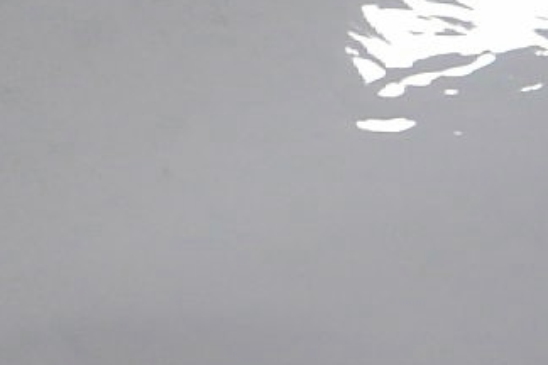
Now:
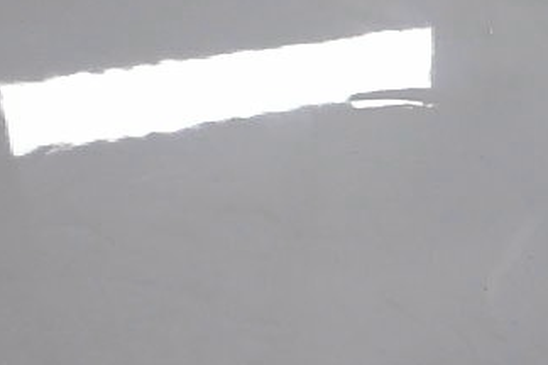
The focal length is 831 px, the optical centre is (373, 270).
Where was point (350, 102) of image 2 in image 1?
out of view
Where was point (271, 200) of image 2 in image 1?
out of view
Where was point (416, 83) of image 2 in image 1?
out of view
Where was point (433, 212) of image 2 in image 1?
out of view
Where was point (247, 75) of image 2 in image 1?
out of view
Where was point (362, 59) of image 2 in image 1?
out of view
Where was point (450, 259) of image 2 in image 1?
out of view
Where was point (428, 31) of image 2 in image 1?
out of view
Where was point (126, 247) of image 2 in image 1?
out of view
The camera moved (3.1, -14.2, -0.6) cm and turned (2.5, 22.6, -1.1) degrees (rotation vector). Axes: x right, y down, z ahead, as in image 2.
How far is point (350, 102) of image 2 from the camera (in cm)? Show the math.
Match in image 1: out of view, so can't triangulate
Depth by eye ≈ 28.0 cm
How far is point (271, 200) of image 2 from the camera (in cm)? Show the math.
Match in image 1: out of view, so can't triangulate
Depth by eye ≈ 26.2 cm
